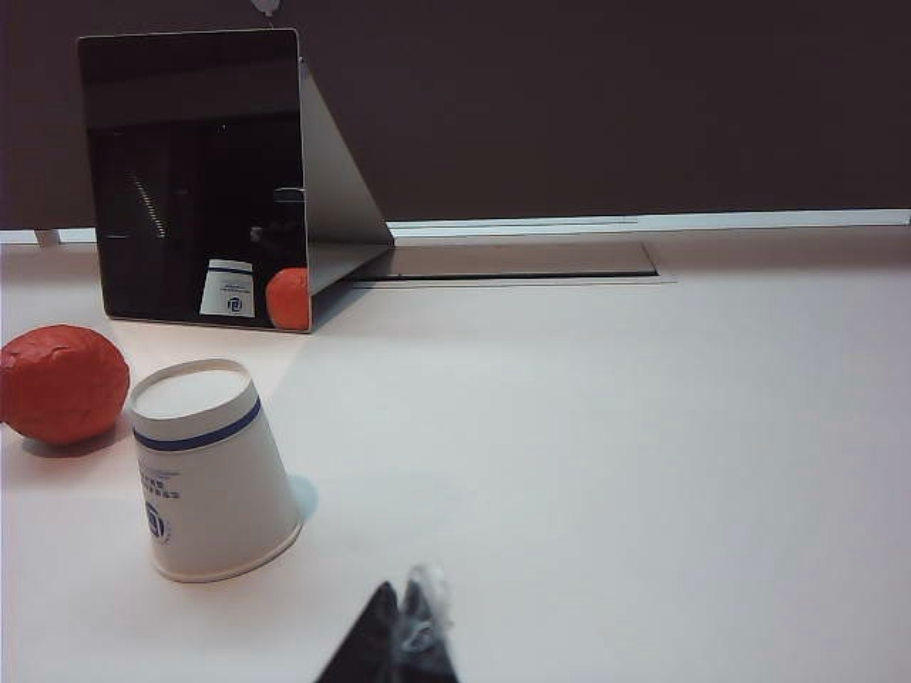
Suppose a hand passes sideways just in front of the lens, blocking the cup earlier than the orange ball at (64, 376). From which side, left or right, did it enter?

Right.

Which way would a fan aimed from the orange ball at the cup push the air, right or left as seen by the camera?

Right.

